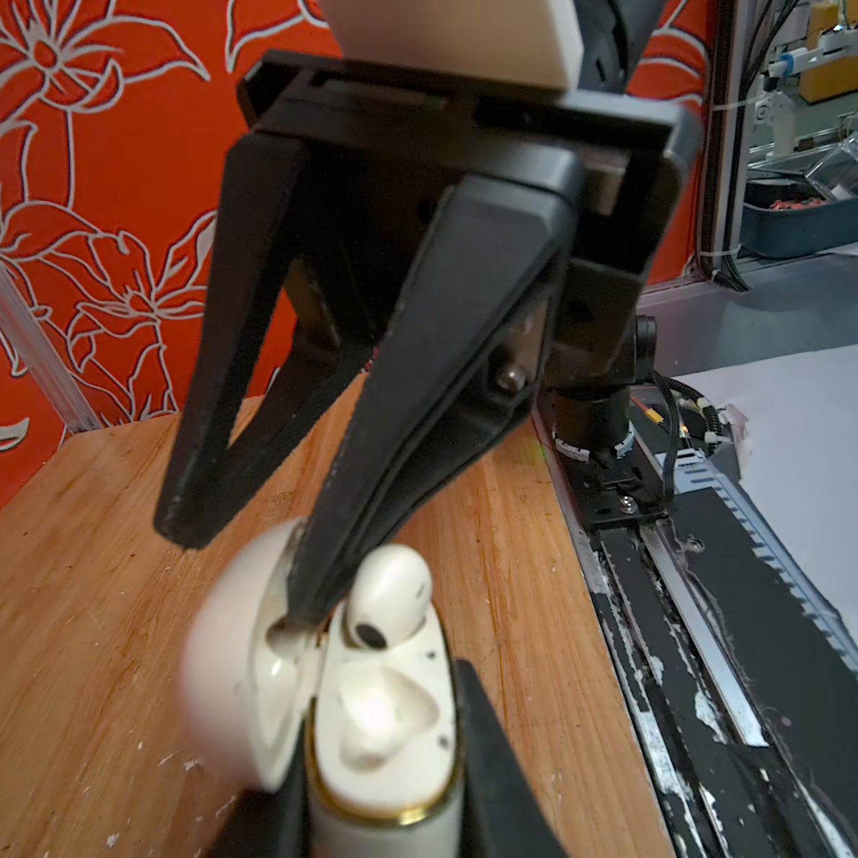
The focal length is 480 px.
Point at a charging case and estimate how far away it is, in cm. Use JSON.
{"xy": [267, 681], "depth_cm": 6.6}
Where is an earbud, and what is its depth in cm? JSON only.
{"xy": [391, 591], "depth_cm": 8.5}
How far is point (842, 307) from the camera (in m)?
0.53
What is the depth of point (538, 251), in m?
0.08
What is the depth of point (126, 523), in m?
0.55
